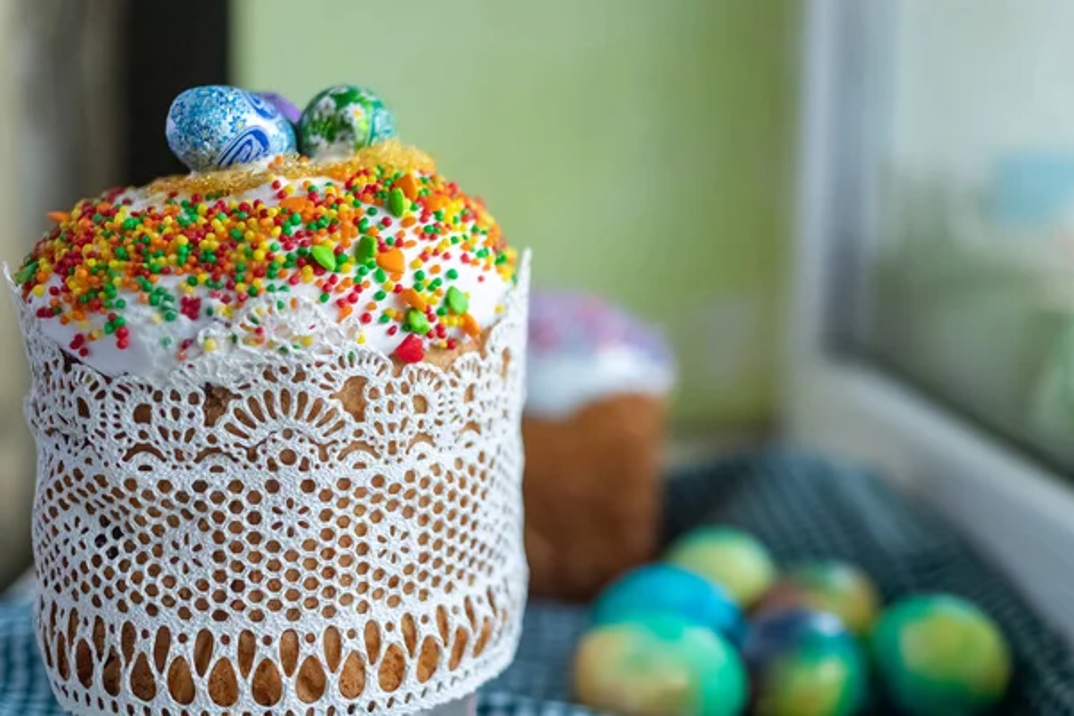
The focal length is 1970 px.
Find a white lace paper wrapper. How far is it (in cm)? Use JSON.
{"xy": [278, 528], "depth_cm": 55.5}
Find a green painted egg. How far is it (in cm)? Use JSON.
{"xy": [827, 593], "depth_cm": 78.2}
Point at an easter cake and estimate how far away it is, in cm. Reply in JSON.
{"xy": [591, 443], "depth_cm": 86.6}
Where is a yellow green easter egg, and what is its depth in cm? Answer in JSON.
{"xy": [727, 561], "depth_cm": 82.0}
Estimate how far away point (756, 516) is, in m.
0.914
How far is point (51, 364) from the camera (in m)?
0.559
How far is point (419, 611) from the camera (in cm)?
57.1
